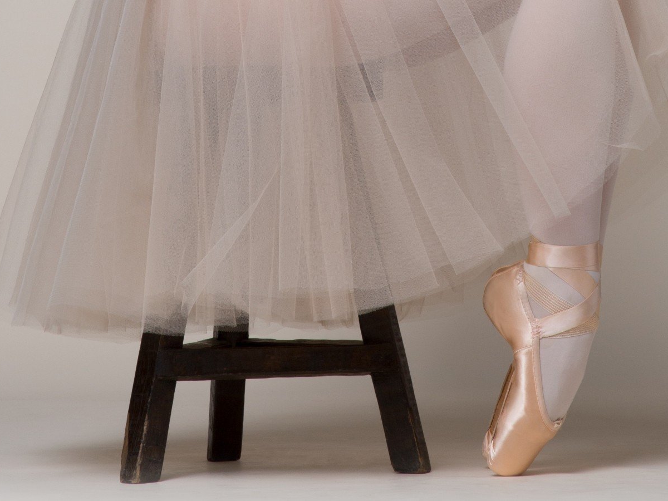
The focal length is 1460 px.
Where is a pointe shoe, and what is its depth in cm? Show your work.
Pixel: (524, 338)
Edges: (502, 475), (558, 245)
Size in the image = √((558 − 502)² + (475 − 245)²) = 237 px
Real size ≈ 26.8 cm
Depth = focal length × real size / size in the image = 1460 × 26.8 / 237 = 165.1 cm
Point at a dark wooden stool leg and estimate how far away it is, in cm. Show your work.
Pixel: (397, 395)
Edges: (379, 309), (413, 471)
Size in the image = √((413 − 379)² + (471 − 309)²) = 166 px
Real size ≈ 19.0 cm
Depth = focal length × real size / size in the image = 1460 × 19.0 / 166 = 167.1 cm
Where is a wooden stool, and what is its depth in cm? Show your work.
Pixel: (266, 364)
Edges: (132, 398), (407, 374)
Size in the image = √((407 − 132)² + (398 − 374)²) = 276 px
Real size ≈ 31.4 cm
Depth = focal length × real size / size in the image = 1460 × 31.4 / 276 = 166.1 cm
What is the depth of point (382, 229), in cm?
160.1
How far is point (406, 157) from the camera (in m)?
1.600
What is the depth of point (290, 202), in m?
1.564
